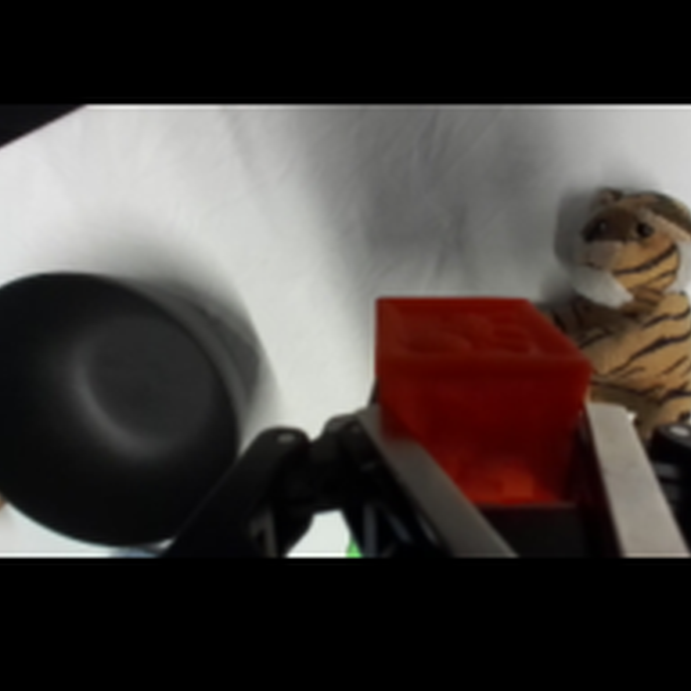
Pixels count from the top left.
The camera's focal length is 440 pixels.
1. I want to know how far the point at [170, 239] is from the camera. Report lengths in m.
0.280 m
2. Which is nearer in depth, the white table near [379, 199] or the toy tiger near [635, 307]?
the toy tiger
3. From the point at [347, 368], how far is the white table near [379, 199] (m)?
0.109 m
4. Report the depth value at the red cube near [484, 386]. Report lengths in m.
0.106 m
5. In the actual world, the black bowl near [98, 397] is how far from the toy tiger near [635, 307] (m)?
0.338 m
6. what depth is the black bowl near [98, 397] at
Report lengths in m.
0.316 m
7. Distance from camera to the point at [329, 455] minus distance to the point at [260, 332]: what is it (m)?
-0.176 m
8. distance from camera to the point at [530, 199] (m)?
0.244 m
